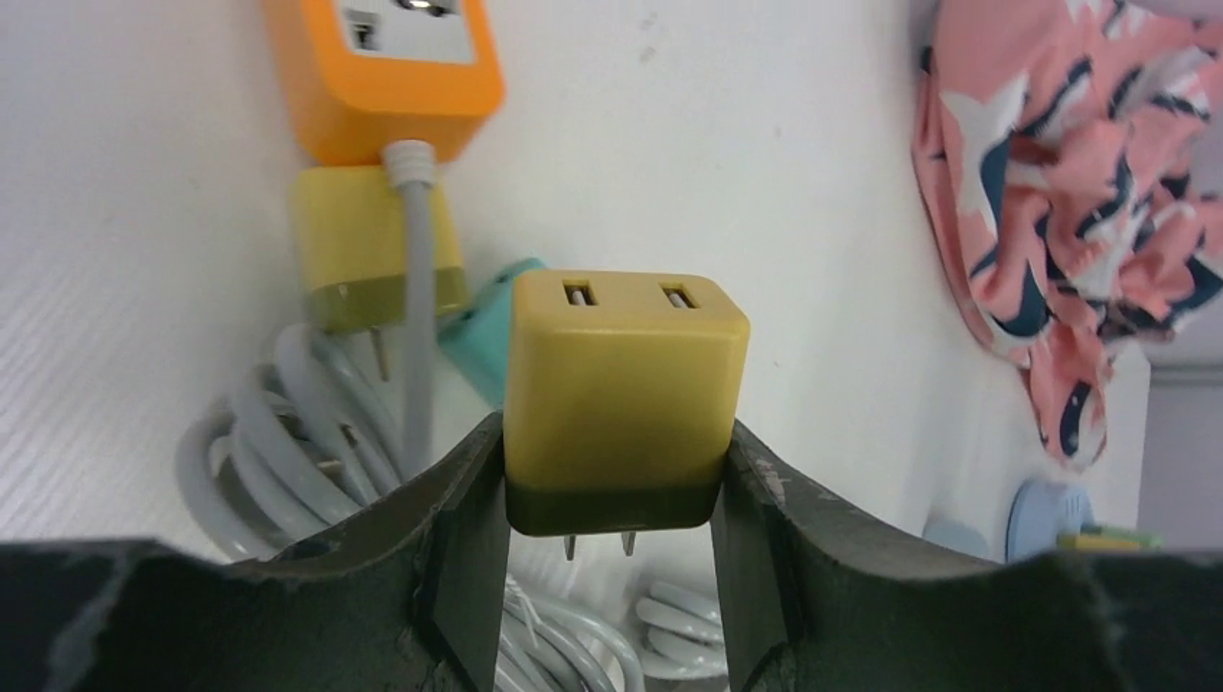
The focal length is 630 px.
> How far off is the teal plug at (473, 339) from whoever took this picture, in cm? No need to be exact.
About 19 cm.
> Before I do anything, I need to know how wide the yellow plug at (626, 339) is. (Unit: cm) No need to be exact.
About 4 cm.
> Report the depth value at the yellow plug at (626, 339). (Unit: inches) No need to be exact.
About 4 in.
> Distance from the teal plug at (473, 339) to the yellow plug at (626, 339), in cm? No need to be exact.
About 10 cm.
